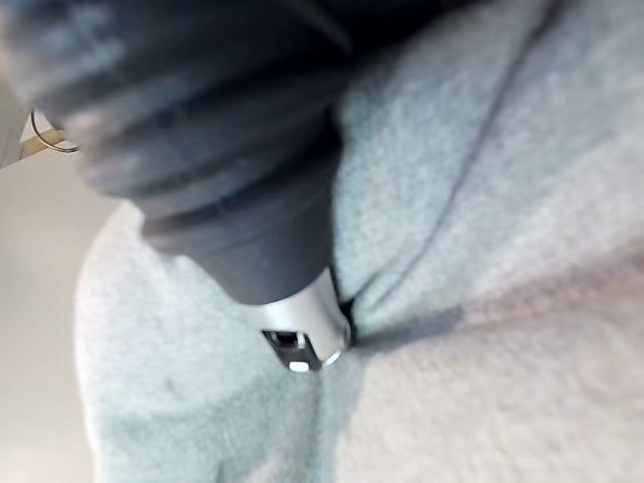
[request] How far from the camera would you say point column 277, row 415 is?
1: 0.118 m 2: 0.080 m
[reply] 1
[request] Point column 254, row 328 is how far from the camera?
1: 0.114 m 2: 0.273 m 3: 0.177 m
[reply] 1
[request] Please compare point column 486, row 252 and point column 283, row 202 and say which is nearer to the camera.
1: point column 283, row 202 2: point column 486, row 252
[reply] 1
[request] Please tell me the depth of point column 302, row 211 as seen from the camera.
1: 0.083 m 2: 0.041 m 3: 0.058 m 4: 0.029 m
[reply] 1
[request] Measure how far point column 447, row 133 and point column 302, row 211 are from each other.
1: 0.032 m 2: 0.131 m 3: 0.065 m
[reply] 3
